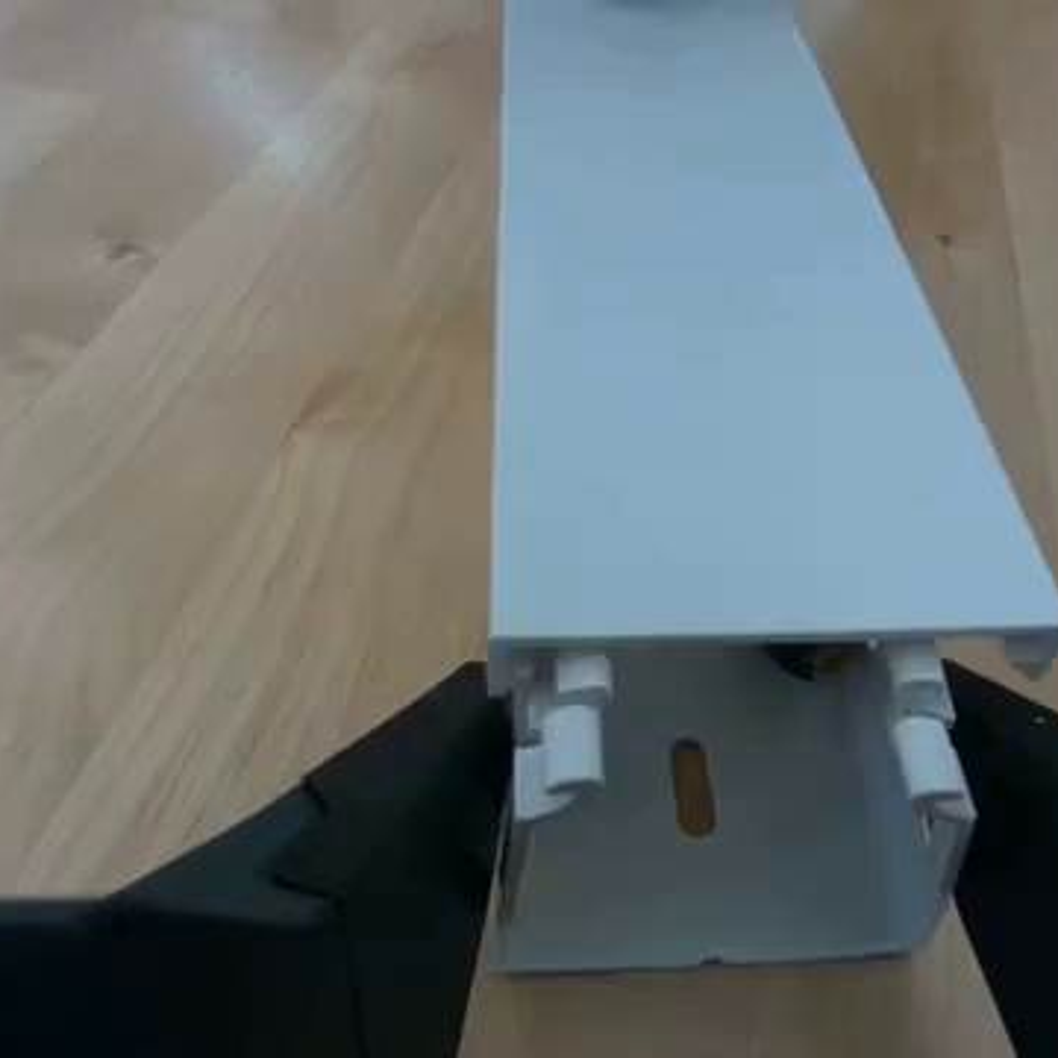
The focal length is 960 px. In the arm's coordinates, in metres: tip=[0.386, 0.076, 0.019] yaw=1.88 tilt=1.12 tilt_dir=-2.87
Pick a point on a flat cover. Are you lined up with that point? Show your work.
Flat cover: pixel (718, 354)
Where the gripper would land if it went straight down: (723, 704)
Error right in the image ≈ -0.003 m
Error up in the image ≈ 0.022 m
Image right, in the arm's axes = (cos(yaw), sin(yaw)) = (cos(1.88), sin(1.88)) = (-0.304, 0.953)
Image up, in the arm's axes = (-sin(yaw), cos(yaw)) = (-0.953, -0.304)
Move = error right * image right + error up * image up = -0.003 * (-0.304, 0.953) + 0.022 * (-0.953, -0.304) = (-0.020, -0.010) m
New position = tip + move = (0.386, 0.076) + (-0.020, -0.010) = (0.366, 0.066) m
Length of the move = sqrt((-0.020)^2 + (-0.010)^2) = 0.022 m
Lined up (within 0.02 m)? 0.022 >= 0.02, so no
